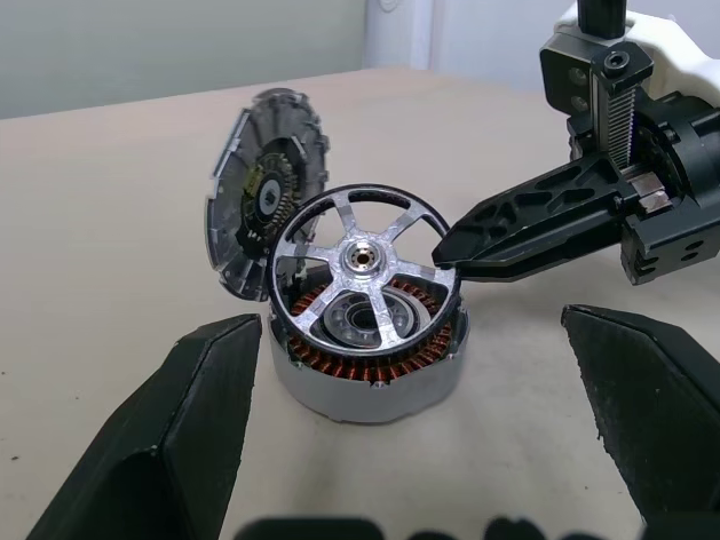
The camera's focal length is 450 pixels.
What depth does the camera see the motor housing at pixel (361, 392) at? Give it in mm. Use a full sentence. Looking through the camera, the motor housing at pixel (361, 392) is about 161mm away.
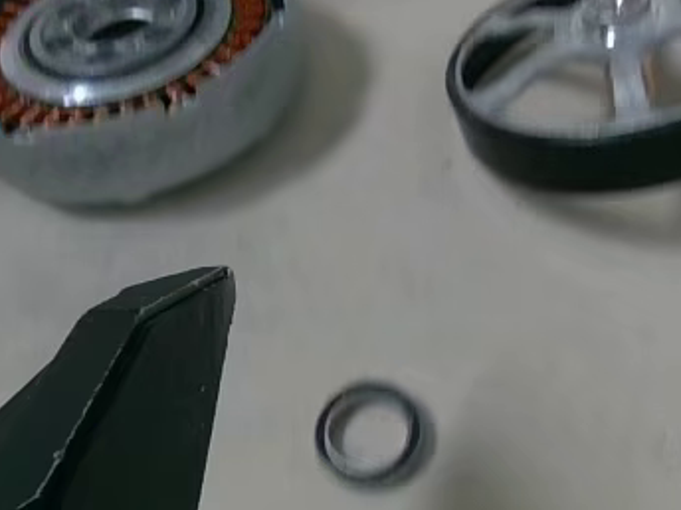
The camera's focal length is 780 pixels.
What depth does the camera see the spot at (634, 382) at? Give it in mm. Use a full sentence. Looking through the camera, the spot at (634, 382) is about 145mm away.
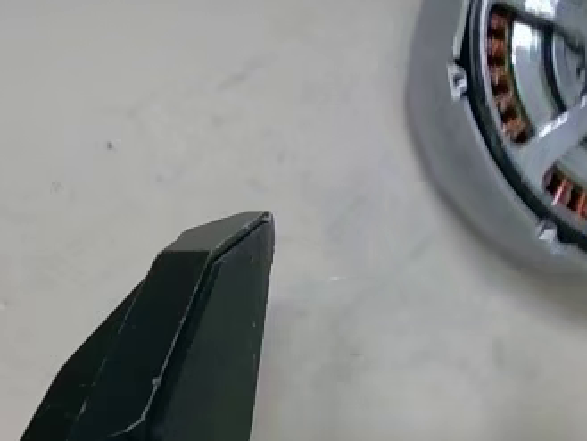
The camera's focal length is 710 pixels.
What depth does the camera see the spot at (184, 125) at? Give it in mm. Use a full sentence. Looking through the camera, the spot at (184, 125) is about 148mm away.
